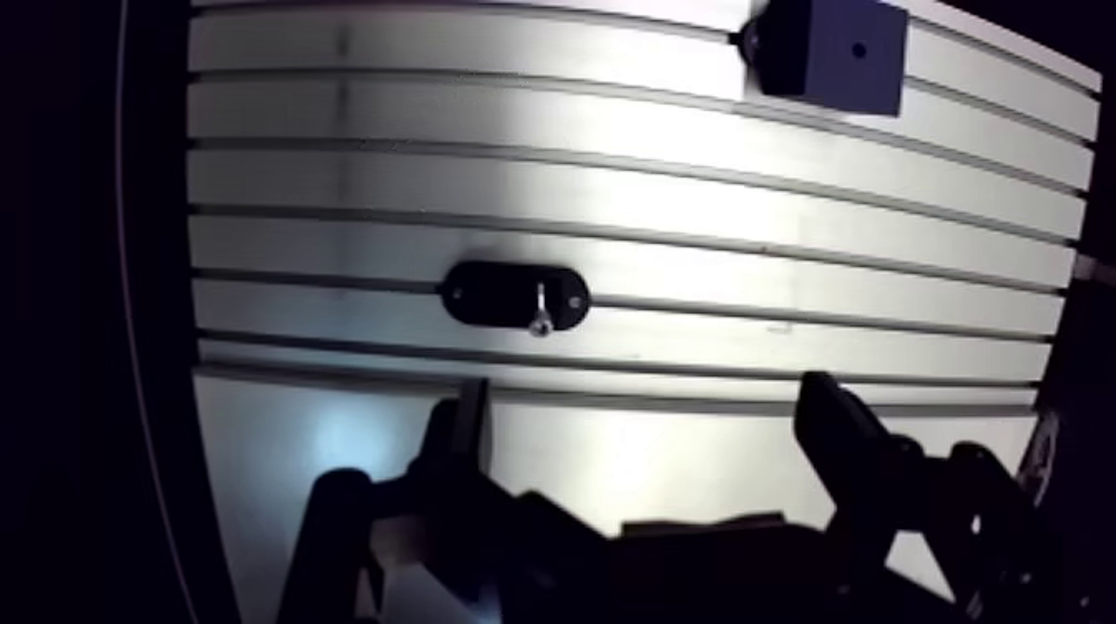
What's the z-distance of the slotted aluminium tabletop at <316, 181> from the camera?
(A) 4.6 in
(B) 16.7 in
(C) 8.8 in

B

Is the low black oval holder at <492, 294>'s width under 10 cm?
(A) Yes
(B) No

A

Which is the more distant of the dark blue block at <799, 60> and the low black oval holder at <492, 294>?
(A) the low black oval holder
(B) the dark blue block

A

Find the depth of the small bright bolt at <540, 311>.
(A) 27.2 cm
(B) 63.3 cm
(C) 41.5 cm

C

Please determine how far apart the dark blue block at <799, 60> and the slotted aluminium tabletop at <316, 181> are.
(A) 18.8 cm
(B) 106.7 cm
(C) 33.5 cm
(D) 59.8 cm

C

